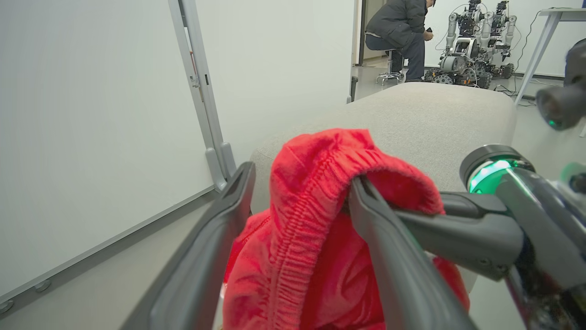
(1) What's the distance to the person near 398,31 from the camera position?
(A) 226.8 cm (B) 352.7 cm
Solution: A
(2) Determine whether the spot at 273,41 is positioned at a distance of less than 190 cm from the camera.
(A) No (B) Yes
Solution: B
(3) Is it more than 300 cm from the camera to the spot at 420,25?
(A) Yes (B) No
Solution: B
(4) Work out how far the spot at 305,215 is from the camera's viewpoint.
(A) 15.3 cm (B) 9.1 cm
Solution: B
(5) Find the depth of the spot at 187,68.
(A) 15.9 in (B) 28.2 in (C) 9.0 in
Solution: B
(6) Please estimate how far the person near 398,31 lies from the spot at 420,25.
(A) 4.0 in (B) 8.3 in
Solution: B
